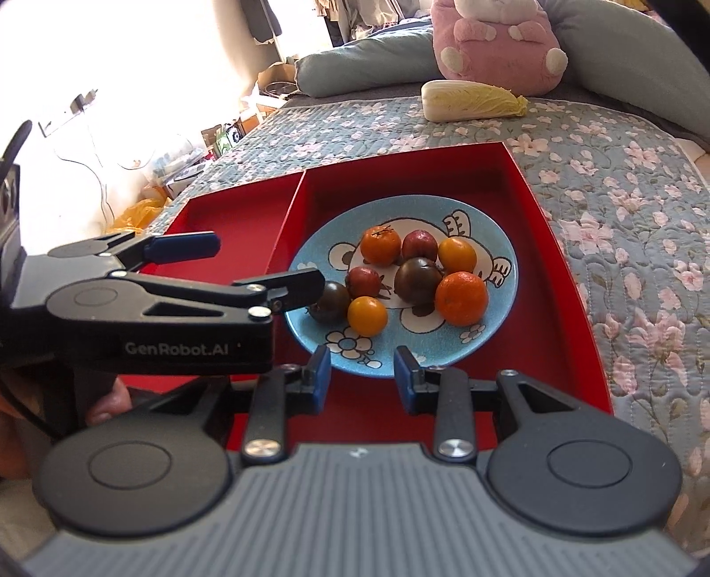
**In this picture, how far from the camera is the spot at (x=315, y=109)?**
31.2 in

**What's the camera's distance to the spot at (x=643, y=254)?**
9.7 in

**Where in the image can you see the napa cabbage?**
(x=475, y=100)

**what is distance between the spot at (x=545, y=329) and the blue cartoon plate seen at (x=497, y=320)**
1.9 in

**Depth to the red two-part tray seen at (x=555, y=249), please.**
8.4 in

